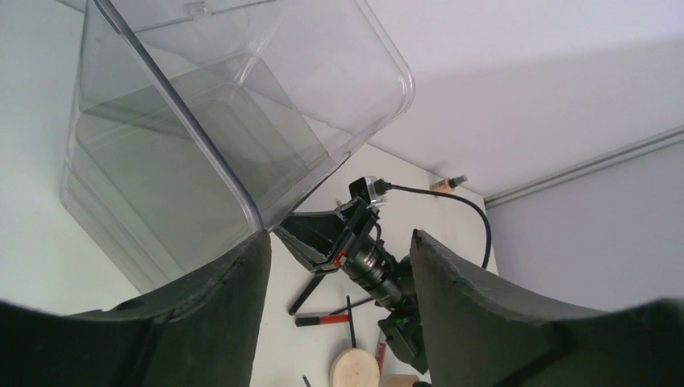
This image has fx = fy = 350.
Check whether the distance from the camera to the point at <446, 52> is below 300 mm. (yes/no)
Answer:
no
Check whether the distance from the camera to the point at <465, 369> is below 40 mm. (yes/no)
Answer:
no
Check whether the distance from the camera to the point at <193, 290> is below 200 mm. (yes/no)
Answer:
yes
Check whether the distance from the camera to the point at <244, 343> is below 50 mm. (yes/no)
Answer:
no
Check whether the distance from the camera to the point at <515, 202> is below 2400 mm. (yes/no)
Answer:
yes
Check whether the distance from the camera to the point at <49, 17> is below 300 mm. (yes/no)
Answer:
no
